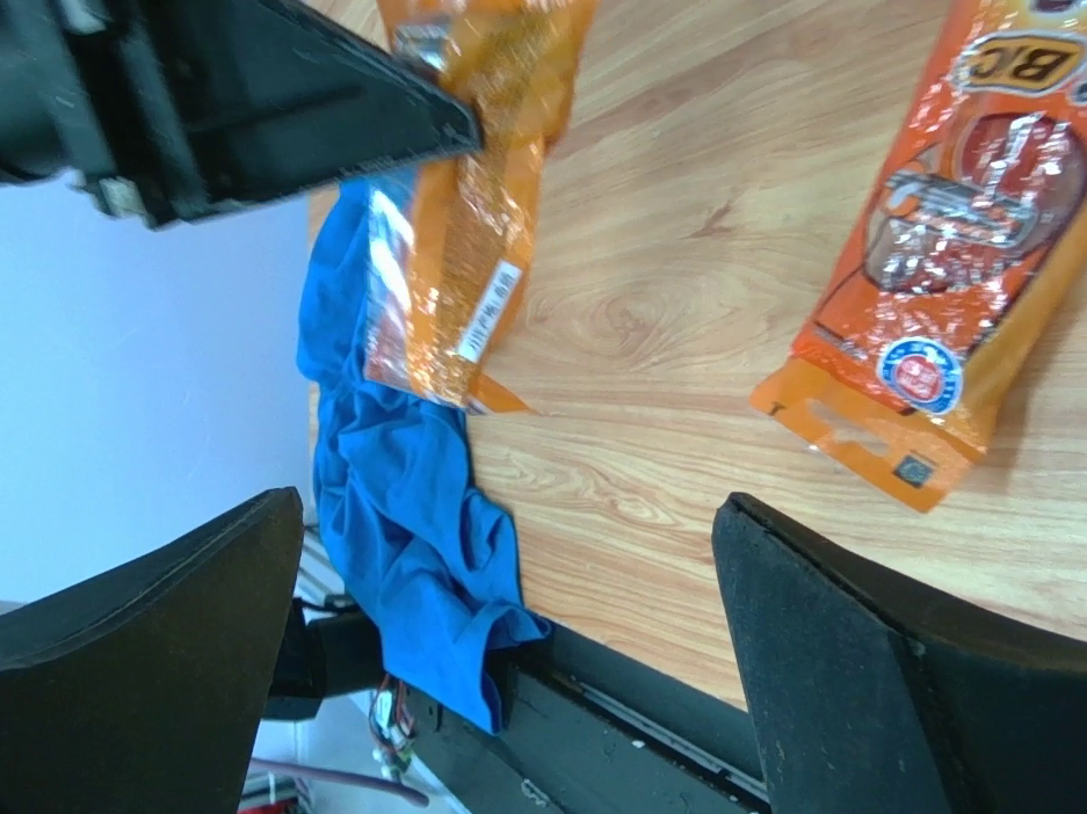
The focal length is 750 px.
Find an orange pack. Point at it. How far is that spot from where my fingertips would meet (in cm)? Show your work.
Where the fingertips would meet: at (502, 501), depth ≈ 14.9 cm
Orange pack: at (1058, 77), depth ≈ 18.4 cm
Forward = object depth - fingertip depth = 18.4 - 14.9 = 3.5 cm
Right of the fingertips ≈ 13.8 cm
Down from the fingertips ≈ -10.1 cm
Total distance = √(forward² + right² + down²) = √(3.5² + 13.8² + (-10.1)²) = 17.5 cm
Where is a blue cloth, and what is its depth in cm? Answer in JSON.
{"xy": [414, 531], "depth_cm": 52.6}
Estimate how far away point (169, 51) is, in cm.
19.5
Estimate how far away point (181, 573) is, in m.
0.099
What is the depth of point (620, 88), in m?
0.364
